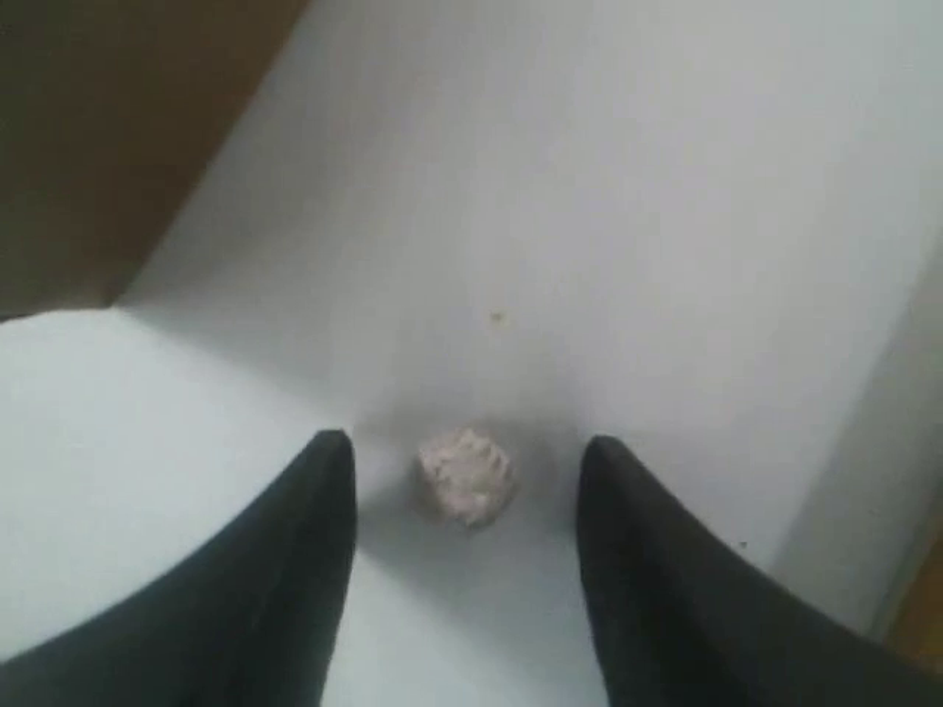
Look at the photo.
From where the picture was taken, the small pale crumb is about 12cm away.
